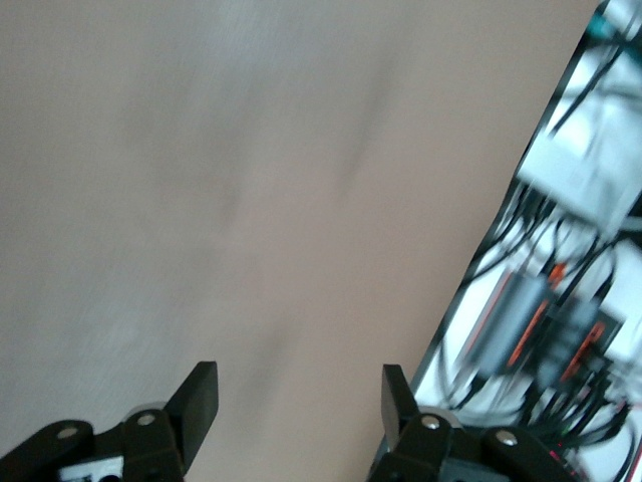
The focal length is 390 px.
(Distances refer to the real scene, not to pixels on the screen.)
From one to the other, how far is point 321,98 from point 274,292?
0.130m

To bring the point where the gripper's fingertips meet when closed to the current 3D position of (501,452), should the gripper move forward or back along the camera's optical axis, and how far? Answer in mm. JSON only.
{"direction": "back", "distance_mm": 67}

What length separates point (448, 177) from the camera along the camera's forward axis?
0.288 m

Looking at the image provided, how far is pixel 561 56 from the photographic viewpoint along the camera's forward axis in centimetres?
29.2

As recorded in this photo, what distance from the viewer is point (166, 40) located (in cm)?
20.9

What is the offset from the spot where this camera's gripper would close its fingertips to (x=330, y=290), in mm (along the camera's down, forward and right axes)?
(-29, 116, 15)

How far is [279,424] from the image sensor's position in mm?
296

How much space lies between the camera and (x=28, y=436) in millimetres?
238

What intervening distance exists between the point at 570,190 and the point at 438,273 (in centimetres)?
14.3

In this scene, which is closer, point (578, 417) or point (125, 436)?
point (125, 436)

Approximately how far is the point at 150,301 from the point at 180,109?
0.117 metres

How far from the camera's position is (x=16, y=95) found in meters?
0.194

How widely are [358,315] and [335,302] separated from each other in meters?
0.023

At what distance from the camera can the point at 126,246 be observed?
0.229 meters

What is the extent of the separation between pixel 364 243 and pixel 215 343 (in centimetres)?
12.4

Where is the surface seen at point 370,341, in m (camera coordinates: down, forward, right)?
(0.075, 0.304, 0.036)

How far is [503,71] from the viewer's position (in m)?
0.280

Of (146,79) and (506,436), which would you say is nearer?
(506,436)

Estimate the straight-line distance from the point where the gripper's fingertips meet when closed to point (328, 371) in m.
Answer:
0.139

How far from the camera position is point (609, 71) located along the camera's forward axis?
12.48 inches

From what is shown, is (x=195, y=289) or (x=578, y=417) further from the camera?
(x=578, y=417)

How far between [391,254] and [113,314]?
0.623 ft

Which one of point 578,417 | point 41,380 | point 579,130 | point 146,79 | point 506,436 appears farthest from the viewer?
point 578,417

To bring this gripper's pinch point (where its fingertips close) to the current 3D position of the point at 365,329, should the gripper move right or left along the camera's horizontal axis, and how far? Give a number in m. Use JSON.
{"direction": "right", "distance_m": 0.042}

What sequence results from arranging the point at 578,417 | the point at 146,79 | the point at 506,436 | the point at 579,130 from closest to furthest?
the point at 506,436, the point at 146,79, the point at 579,130, the point at 578,417

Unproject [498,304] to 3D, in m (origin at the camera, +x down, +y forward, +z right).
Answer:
(0.053, 0.341, 0.153)

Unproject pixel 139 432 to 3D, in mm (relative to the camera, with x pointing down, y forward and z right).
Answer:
(51, 105, -50)
